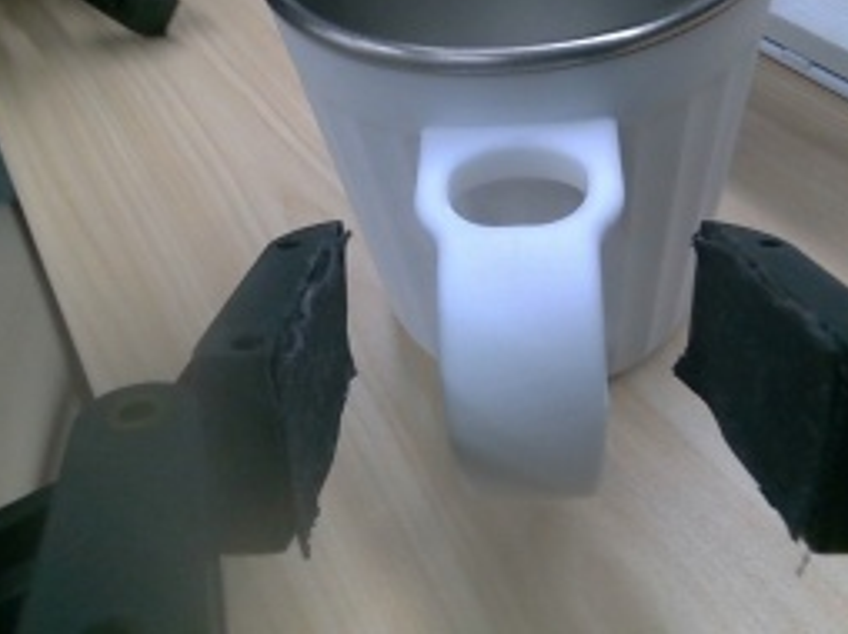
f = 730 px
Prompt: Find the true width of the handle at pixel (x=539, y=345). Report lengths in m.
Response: 0.017 m

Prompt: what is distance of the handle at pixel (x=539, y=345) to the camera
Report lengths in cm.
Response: 8.0 cm

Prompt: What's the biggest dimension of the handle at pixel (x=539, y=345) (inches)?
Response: 1.8 in

